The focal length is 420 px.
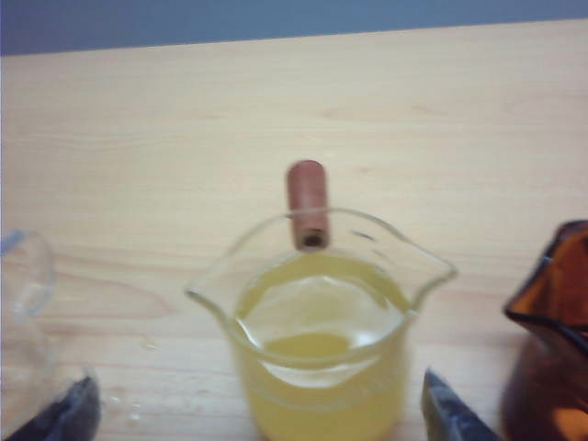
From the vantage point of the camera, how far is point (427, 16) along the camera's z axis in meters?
0.449

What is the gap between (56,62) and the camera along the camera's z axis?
0.490 metres

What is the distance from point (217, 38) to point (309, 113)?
0.770 ft

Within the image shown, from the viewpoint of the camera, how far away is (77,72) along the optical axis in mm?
455

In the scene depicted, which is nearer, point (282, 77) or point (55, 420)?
point (55, 420)

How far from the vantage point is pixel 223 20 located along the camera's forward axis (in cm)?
47.8

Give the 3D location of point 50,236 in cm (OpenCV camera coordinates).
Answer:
(-13.8, 1.0, 23.4)

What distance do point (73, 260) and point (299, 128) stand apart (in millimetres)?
172

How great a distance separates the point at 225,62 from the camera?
43.6 cm

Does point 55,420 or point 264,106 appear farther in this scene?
point 264,106

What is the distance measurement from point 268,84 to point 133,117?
119 mm

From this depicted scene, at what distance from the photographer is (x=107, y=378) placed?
6.32 inches

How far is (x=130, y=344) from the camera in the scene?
17.2 centimetres

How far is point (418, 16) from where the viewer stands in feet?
1.477

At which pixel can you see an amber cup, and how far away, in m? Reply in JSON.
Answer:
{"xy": [551, 339], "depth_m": 0.098}

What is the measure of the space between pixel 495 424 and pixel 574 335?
62mm

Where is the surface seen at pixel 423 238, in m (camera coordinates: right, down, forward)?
(0.061, 0.009, 0.205)

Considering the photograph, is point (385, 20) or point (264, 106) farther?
point (385, 20)
